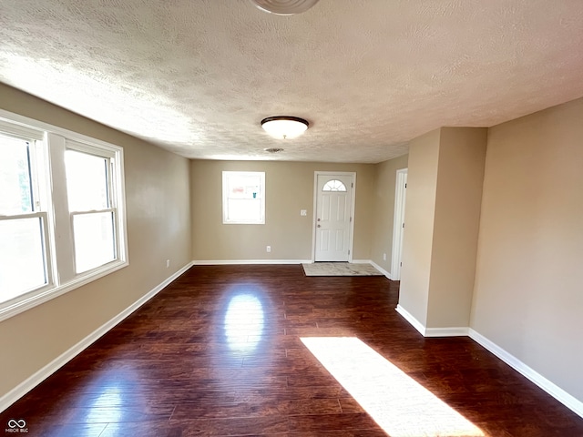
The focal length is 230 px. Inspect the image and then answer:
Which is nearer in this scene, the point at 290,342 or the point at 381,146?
the point at 290,342

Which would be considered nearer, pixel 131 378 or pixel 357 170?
pixel 131 378

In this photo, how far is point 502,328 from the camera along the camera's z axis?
2.22 metres

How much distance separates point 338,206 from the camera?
16.9ft

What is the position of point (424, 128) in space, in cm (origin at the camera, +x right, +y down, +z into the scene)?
(138, -94, 242)

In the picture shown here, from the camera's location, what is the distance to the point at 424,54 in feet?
3.83

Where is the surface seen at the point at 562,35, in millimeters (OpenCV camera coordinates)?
(1182, -800, 1013)

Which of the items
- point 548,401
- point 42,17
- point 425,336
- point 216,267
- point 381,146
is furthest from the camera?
point 216,267

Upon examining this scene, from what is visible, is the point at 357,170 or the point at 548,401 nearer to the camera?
the point at 548,401

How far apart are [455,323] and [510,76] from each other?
2403 mm

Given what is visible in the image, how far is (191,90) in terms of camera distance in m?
1.62

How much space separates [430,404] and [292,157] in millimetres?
3807

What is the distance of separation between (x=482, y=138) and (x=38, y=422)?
429cm

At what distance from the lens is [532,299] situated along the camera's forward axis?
1960 mm

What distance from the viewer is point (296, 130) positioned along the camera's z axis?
2.21 metres

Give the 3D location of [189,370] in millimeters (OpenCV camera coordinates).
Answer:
(-874, 1305, 1999)

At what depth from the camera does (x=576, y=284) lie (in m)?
1.67

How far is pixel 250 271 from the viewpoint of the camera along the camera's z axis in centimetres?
465

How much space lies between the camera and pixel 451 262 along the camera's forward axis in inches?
98.3

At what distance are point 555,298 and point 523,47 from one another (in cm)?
185

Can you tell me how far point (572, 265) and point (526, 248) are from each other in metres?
0.33

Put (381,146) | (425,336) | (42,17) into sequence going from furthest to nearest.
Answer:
1. (381,146)
2. (425,336)
3. (42,17)

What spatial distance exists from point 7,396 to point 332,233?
15.5 ft
